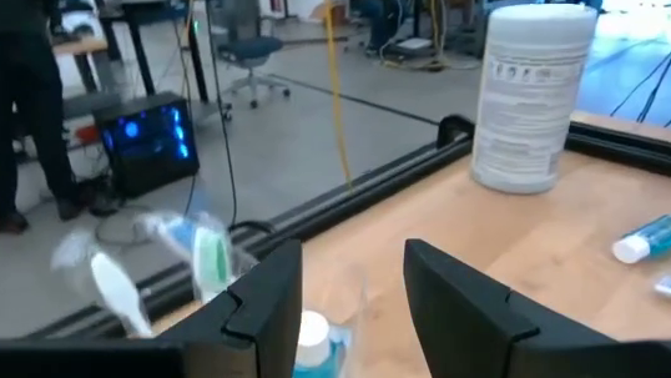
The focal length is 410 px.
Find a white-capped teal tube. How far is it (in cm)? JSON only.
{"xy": [669, 230], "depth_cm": 39.3}
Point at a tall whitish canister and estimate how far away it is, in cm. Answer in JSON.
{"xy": [539, 40], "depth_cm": 41.9}
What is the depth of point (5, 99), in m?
1.82
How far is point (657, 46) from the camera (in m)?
3.89
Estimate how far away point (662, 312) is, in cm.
33.3
